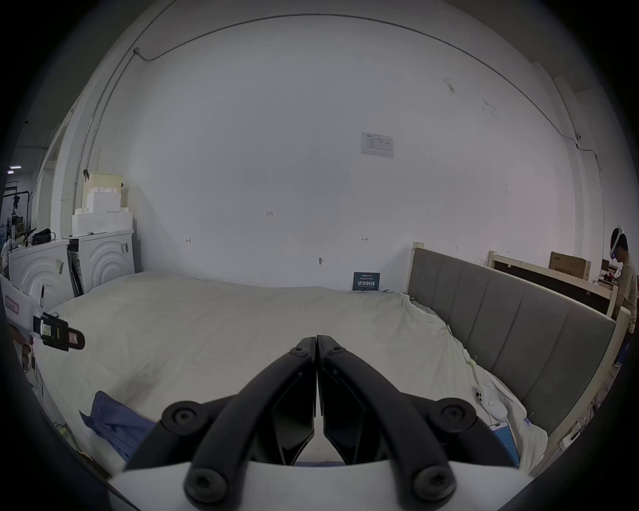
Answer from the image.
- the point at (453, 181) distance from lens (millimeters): 1104
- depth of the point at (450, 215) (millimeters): 1148
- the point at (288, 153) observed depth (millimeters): 1091
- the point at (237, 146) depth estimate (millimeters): 1076
